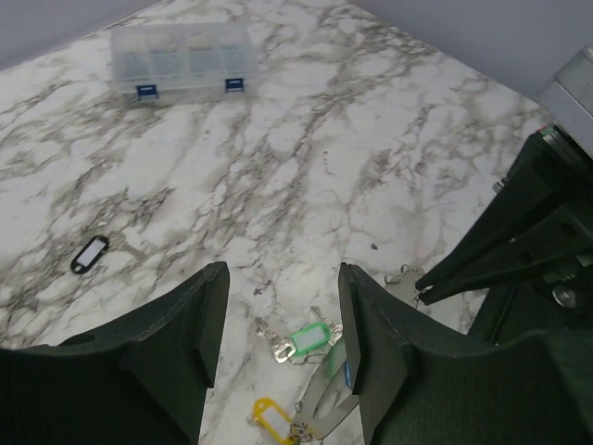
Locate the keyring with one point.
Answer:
(336, 414)

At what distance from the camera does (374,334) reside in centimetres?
9.1

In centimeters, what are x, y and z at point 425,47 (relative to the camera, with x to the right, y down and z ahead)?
(24.1, -34.2, 68.8)

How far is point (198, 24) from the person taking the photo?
1.889 ft

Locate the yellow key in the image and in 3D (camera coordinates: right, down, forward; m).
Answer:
(267,411), at (-0.030, 0.172, 0.338)

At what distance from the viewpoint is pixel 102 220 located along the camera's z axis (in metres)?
0.416

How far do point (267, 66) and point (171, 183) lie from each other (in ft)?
0.903

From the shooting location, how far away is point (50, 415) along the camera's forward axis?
51 millimetres

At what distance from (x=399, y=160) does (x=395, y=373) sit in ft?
1.597

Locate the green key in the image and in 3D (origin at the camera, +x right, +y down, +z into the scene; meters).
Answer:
(306, 339), at (0.007, 0.117, 0.376)

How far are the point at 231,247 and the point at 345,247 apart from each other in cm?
13.5

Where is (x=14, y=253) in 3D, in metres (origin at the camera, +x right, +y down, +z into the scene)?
(-0.305, 0.028, 0.383)

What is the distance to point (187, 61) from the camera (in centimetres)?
52.5

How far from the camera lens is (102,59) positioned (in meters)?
0.556

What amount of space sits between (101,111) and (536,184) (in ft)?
1.731

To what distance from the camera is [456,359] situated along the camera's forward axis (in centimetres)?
4.4

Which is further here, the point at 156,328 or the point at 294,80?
the point at 294,80

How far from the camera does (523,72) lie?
0.650 metres

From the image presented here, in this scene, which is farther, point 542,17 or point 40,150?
point 542,17

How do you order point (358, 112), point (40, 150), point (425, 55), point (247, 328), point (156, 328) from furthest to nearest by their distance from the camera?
1. point (425, 55)
2. point (358, 112)
3. point (40, 150)
4. point (247, 328)
5. point (156, 328)
